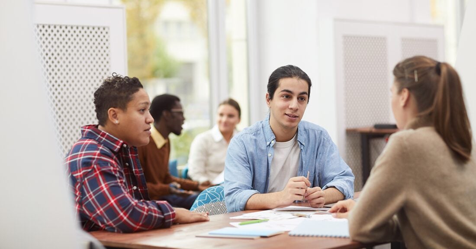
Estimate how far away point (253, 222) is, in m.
2.254
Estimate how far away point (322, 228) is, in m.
2.070
